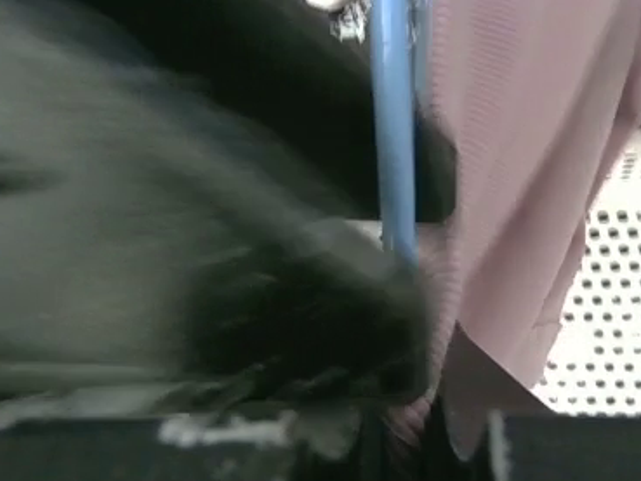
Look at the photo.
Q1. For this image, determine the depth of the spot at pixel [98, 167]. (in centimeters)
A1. 6.4 centimeters

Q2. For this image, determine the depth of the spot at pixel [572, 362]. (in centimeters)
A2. 42.9 centimeters

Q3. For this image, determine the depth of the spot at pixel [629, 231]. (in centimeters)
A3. 41.6 centimeters

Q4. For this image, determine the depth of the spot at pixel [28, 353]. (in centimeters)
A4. 7.1 centimeters

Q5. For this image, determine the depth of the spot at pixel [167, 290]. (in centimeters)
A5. 7.0 centimeters

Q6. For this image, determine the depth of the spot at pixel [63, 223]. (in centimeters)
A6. 6.6 centimeters

